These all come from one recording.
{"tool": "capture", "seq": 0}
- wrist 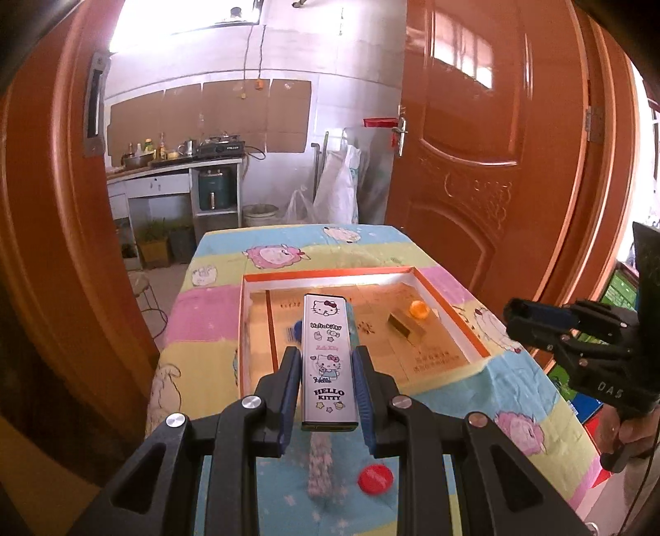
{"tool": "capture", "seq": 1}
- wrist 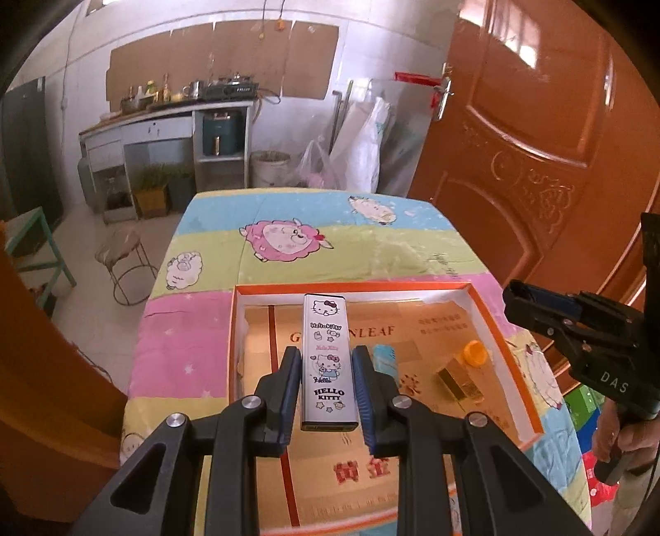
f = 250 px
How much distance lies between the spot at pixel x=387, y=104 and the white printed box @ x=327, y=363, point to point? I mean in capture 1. It's about 141.9 centimeters.
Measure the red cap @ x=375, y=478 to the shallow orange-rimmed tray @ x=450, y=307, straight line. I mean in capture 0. It comes to 27.0 centimeters.
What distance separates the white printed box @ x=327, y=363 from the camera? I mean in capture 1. Around 11.8 centimeters.
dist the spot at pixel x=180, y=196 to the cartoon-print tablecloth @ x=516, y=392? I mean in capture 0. 209.8 centimeters
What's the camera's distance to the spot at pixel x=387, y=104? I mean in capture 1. The depth is 106.2 centimeters.
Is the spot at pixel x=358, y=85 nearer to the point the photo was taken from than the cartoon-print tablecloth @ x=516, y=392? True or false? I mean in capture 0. false
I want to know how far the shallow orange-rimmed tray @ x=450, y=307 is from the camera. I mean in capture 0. Maybe 35.3 centimeters.
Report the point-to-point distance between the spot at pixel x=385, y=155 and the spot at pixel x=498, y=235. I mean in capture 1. Estimated: 107.6 centimeters.
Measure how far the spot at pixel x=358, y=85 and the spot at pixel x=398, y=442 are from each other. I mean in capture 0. My estimate is 244.6 centimeters.
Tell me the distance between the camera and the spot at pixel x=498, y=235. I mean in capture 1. Depth: 61.1 centimeters.
